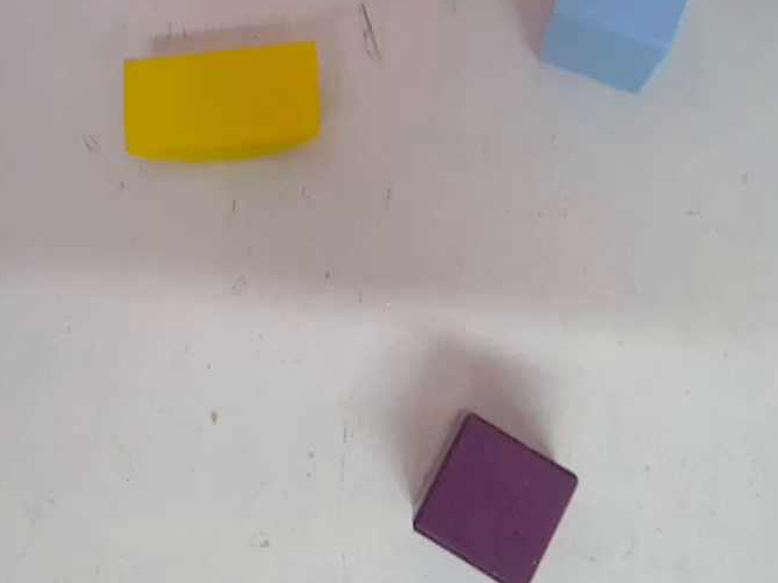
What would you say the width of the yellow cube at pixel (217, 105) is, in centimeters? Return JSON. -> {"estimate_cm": 2.8}
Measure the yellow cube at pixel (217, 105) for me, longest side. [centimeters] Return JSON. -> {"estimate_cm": 5.3}
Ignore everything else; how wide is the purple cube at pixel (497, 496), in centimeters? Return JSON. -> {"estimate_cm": 2.9}
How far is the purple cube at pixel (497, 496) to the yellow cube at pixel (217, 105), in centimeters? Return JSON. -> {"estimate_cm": 11.8}
